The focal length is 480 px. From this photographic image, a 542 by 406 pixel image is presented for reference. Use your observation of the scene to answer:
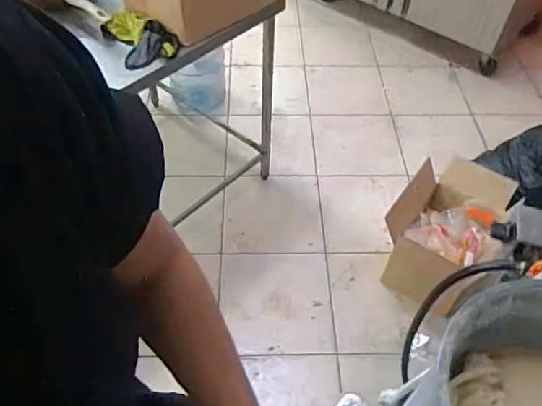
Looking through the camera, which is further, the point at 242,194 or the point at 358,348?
the point at 242,194

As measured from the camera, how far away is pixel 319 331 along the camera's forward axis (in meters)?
1.641

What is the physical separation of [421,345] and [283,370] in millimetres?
471

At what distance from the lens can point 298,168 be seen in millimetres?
2149

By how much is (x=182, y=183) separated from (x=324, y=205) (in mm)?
621

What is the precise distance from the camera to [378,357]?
5.165 feet

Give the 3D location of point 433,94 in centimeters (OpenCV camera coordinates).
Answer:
(82.2, -54.5, 243.1)

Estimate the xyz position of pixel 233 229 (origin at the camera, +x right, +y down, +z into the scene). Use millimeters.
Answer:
(-154, 107, 1961)

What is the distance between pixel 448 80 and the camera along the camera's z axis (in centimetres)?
249.9

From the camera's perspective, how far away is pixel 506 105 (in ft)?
7.689

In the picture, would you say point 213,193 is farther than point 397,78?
No

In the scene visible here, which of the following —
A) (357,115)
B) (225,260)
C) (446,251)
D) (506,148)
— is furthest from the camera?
(357,115)

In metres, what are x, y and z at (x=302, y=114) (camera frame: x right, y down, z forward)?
(0.156, -0.438, 2.387)

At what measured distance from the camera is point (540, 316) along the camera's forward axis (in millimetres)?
737

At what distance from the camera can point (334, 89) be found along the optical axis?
250.8cm

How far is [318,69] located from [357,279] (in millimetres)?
1303

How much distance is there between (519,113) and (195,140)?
1.543 m

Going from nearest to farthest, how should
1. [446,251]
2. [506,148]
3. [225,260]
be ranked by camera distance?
[446,251] → [225,260] → [506,148]

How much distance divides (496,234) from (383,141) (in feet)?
4.675

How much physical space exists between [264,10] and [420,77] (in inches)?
53.51

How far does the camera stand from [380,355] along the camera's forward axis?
5.194 feet

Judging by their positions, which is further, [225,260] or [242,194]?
[242,194]

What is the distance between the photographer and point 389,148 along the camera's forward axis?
221.2cm
